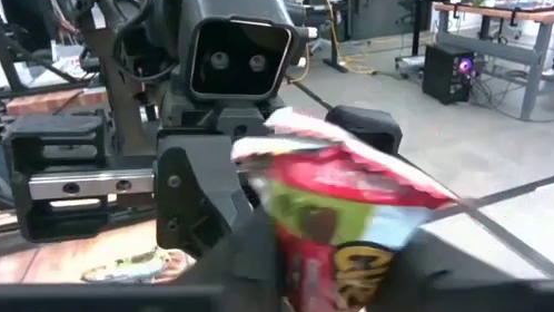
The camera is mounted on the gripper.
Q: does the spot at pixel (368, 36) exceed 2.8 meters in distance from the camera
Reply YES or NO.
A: YES.
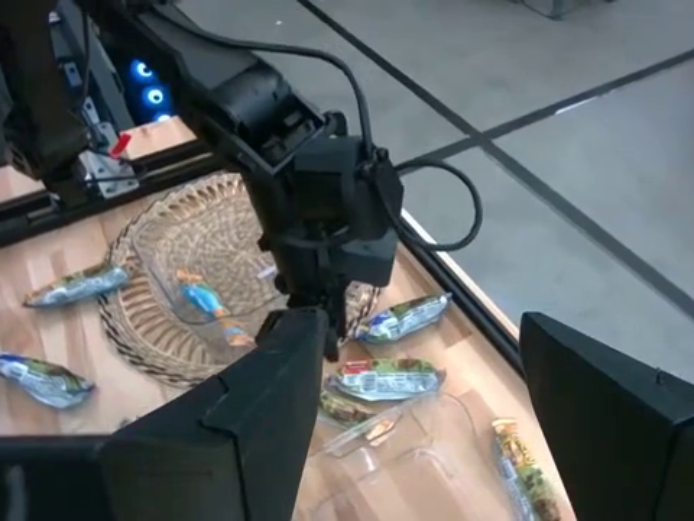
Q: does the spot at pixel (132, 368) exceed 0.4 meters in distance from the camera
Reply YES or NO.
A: YES.
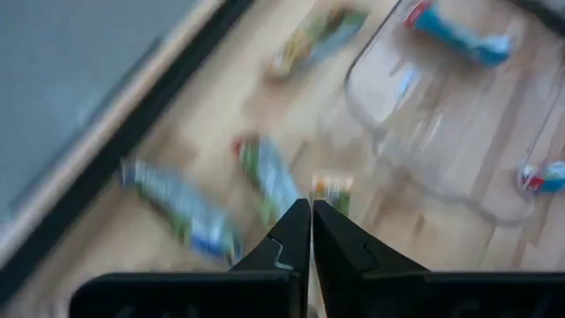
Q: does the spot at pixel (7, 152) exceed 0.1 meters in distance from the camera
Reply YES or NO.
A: YES.
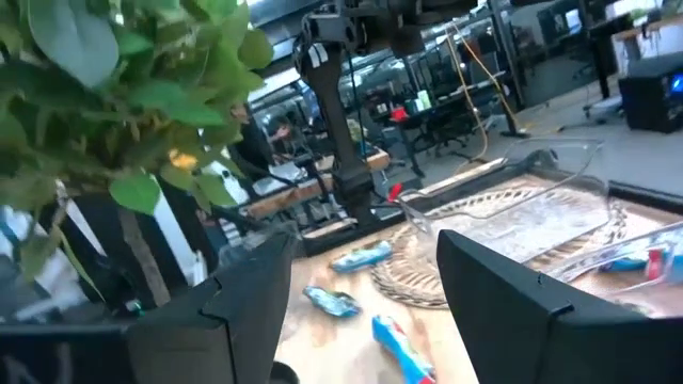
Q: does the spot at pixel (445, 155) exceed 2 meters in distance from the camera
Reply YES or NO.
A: YES.
